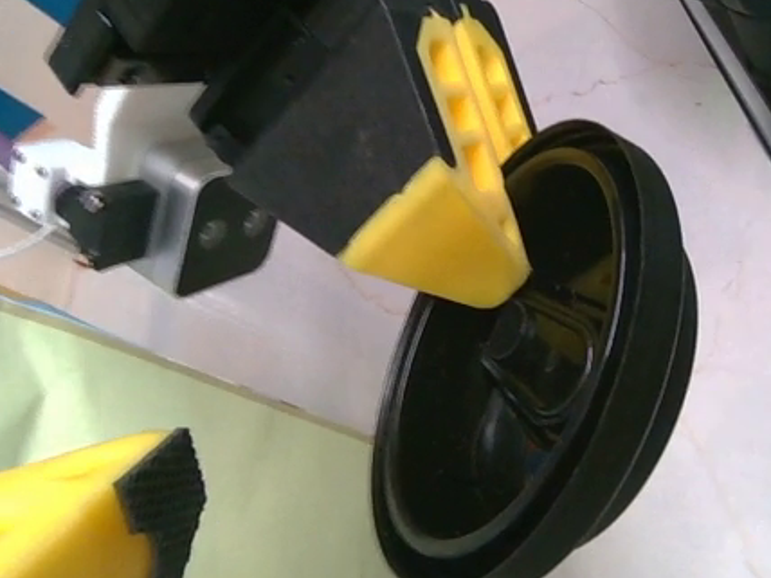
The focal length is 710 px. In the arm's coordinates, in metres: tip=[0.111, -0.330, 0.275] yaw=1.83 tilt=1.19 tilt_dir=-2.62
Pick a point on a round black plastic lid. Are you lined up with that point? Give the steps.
Round black plastic lid: pixel (548, 384)
Going straight down, the gripper lands at: (547, 494)
Error right in the picture ≈ -0.013 m
Error up in the picture ≈ 0.031 m
Picture right, in the arm's axes = (cos(yaw), sin(yaw)) = (cos(1.83), sin(1.83)) = (-0.256, 0.967)
Picture up, in the arm's axes = (-sin(yaw), cos(yaw)) = (-0.967, -0.256)
Move = error right × picture right + error up × picture up = -0.013 × (-0.256, 0.967) + 0.031 × (-0.967, -0.256) = (-0.027, -0.021) m
Target = tip + move = (0.111, -0.330) + (-0.027, -0.021) = (0.084, -0.351) m
Distance to move = √((-0.027)² + (-0.021)²) = 0.034 m
Lined up (within 0.02 m)? 0.034 ≥ 0.02, so no
